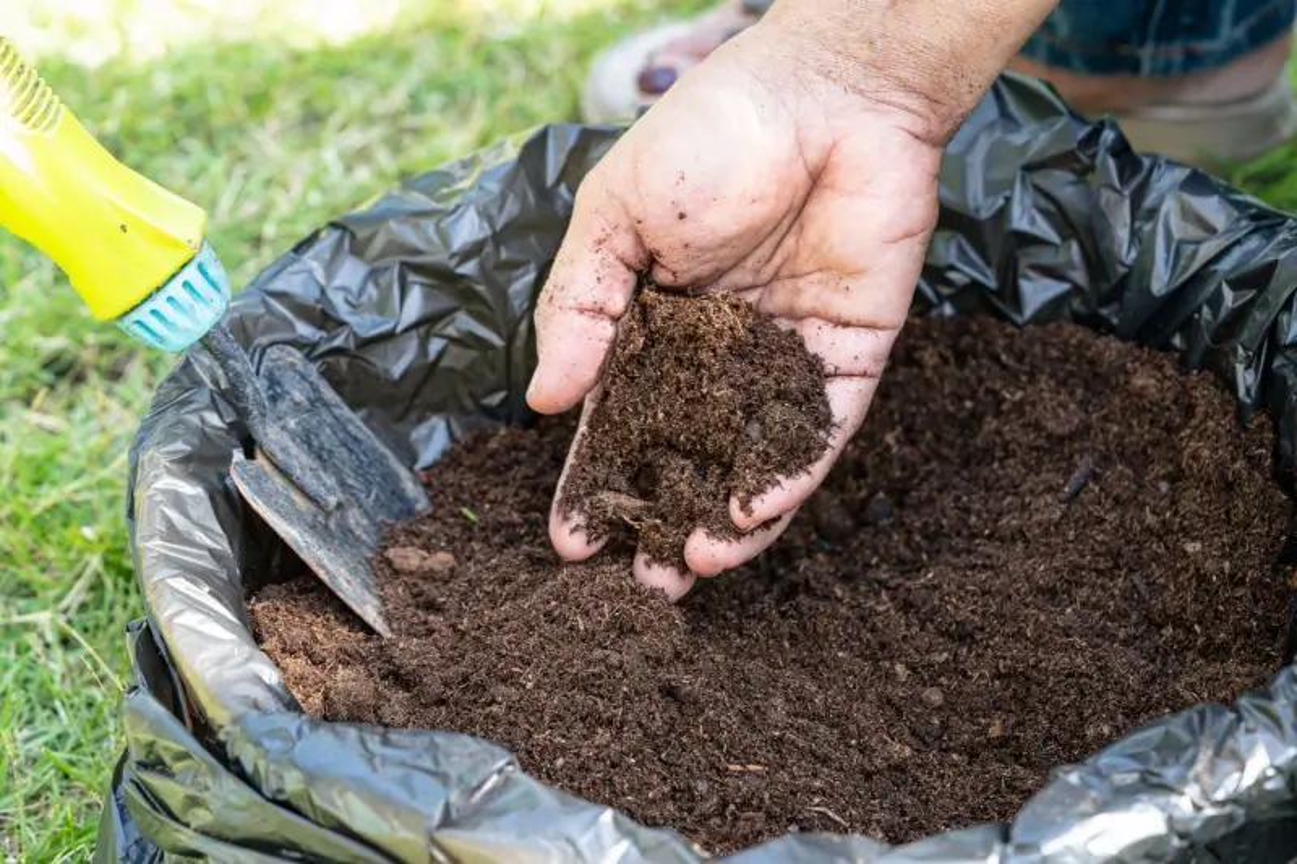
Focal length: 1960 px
The z-distance from the camera to the garden trowel at <325, 482> is 582 mm.
